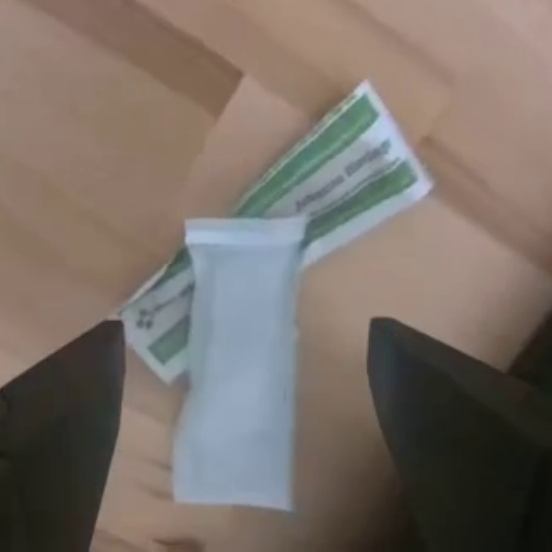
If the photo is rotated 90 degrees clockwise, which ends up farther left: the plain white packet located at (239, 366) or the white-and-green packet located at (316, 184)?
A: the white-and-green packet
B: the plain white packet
B
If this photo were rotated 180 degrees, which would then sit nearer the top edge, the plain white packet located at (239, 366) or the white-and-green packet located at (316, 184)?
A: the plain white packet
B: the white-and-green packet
A
